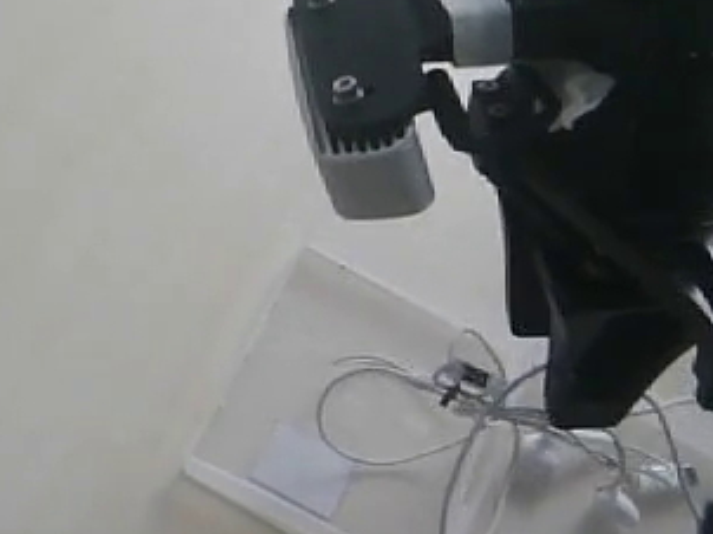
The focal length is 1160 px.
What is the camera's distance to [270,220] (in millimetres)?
457

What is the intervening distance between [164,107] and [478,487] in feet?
0.64

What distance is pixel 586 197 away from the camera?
0.914 ft

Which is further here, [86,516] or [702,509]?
[702,509]

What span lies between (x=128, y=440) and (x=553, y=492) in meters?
0.15

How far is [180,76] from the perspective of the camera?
1.578ft

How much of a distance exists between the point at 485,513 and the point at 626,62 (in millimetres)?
210

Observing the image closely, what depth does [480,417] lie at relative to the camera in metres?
0.44

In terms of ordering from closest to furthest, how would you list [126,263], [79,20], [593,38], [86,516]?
[593,38], [86,516], [126,263], [79,20]

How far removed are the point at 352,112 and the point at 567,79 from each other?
48mm

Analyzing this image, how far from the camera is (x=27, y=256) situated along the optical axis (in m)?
0.42

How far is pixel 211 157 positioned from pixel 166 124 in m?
0.02

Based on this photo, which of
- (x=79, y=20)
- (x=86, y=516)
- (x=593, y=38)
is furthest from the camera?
(x=79, y=20)

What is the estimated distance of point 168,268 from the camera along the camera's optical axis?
43.4 cm

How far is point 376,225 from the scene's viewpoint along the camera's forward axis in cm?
46.9

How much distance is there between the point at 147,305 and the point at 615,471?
0.18 m

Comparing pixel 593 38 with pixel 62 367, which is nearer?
pixel 593 38

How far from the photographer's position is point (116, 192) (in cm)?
44.5

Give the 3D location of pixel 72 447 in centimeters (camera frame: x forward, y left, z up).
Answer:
(38.9, 9.7, -6.2)

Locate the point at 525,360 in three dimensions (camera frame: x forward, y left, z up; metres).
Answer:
(0.456, -0.064, -0.036)

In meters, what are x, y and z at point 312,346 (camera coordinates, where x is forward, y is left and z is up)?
(0.434, 0.016, -0.030)

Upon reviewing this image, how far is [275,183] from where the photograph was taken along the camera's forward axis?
1.531ft
